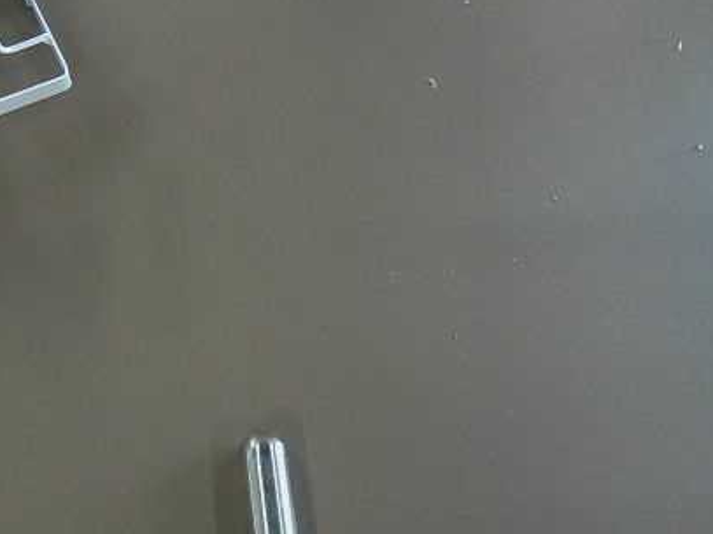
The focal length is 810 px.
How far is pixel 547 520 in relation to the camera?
44.3 cm

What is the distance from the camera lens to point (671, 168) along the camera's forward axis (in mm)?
520

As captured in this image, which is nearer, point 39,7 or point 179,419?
point 179,419

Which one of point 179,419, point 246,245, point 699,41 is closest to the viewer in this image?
point 179,419

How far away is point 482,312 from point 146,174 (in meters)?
0.204

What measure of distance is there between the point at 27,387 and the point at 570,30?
0.392 m

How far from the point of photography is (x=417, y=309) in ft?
1.508

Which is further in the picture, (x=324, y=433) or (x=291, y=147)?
(x=291, y=147)

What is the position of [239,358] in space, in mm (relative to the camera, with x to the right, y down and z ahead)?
(-62, 49, 431)

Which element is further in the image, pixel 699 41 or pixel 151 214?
pixel 699 41

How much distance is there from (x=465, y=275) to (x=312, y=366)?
10.4cm

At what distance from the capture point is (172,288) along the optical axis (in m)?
0.434

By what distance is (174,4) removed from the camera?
478 millimetres

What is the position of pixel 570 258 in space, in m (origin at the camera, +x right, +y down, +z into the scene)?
(0.127, -0.005, 0.488)

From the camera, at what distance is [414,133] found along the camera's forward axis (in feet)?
1.602

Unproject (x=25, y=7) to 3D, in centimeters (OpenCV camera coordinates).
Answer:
(-18.7, -14.6, 45.6)

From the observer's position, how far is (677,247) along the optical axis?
1.658 ft

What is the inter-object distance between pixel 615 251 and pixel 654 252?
2.5cm

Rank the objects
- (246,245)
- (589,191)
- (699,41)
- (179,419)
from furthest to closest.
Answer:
(699,41) → (589,191) → (246,245) → (179,419)

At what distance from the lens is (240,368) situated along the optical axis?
0.430m

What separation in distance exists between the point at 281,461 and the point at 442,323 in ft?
0.392

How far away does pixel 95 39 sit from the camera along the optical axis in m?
0.462

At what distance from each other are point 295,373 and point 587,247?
19.3 centimetres
